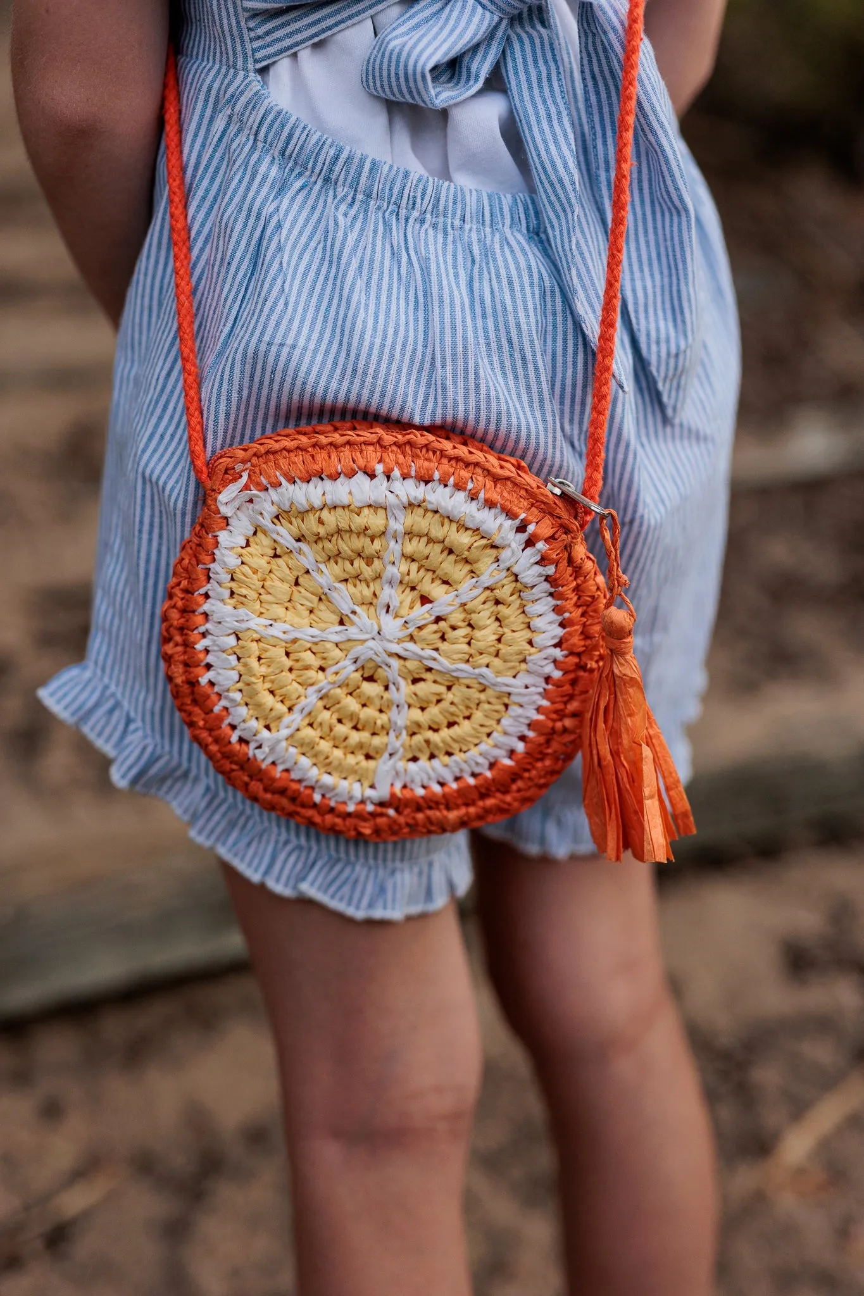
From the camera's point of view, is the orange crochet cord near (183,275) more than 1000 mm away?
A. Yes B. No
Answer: B.
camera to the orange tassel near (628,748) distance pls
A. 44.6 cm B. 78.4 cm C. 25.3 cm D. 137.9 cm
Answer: B.
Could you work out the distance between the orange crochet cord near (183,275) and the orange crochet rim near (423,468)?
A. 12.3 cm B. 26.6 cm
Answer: A.
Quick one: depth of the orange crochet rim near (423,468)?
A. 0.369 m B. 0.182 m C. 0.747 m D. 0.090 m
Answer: C.
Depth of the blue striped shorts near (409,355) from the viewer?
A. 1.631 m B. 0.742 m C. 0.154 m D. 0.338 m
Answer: B.
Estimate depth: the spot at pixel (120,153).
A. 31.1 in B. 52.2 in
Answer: A.
